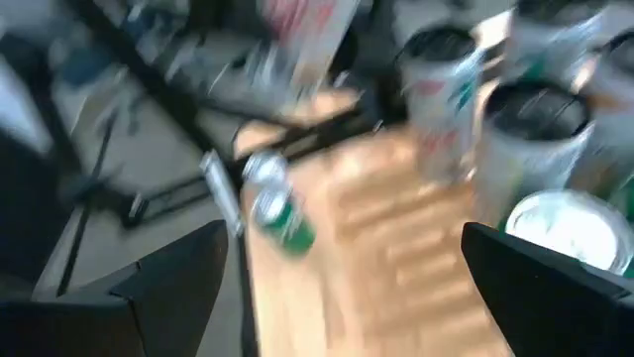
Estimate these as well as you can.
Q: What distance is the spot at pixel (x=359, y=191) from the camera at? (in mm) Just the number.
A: 582
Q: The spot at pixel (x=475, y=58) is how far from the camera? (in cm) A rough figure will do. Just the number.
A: 23
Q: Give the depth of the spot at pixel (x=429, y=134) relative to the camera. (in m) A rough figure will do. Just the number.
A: 0.29
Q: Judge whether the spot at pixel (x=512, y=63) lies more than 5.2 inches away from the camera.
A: Yep.
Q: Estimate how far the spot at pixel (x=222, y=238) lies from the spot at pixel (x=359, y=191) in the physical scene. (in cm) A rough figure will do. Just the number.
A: 49
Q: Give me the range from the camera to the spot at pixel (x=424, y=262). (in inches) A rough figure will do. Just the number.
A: 19
